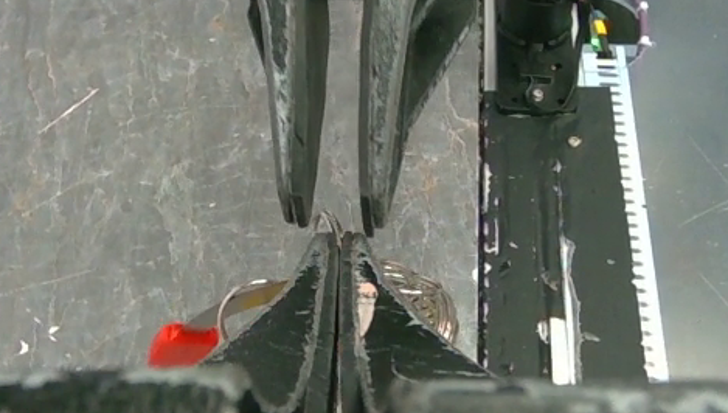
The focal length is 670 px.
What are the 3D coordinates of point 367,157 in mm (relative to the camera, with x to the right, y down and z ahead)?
(0, -10, 131)

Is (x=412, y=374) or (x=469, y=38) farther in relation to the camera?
(x=469, y=38)

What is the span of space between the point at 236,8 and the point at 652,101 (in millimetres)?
412

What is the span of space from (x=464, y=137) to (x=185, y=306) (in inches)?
10.76

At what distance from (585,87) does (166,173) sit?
1.251ft

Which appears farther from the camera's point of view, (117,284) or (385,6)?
(117,284)

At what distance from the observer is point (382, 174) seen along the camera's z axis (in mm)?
131

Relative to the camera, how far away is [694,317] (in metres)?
0.498

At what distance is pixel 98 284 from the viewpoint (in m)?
0.543

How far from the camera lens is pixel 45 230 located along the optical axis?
1.873 ft

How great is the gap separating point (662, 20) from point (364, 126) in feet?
1.959

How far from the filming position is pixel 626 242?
1.731 feet

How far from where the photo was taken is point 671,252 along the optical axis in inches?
20.61

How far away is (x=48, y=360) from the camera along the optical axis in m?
0.516

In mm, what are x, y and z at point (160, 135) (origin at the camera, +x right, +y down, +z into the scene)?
(-187, -65, 609)

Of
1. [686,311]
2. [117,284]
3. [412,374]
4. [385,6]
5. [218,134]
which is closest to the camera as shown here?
[412,374]

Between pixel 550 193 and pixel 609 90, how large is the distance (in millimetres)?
121

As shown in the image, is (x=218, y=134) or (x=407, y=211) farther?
(x=218, y=134)

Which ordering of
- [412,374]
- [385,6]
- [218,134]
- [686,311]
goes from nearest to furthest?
[412,374]
[385,6]
[686,311]
[218,134]

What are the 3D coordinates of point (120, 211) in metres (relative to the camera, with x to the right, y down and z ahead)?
(-0.211, 0.004, 0.575)

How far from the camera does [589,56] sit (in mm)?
617

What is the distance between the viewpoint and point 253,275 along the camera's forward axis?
539 mm

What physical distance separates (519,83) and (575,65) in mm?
52
